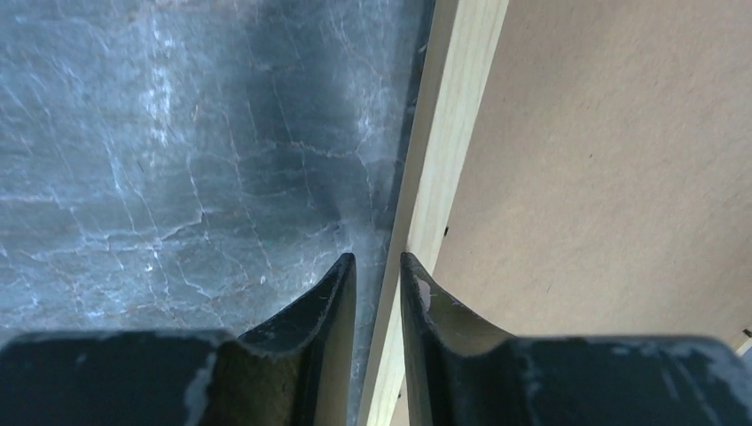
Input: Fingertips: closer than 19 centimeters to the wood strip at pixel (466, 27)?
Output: yep
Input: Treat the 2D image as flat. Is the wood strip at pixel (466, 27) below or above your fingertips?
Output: above
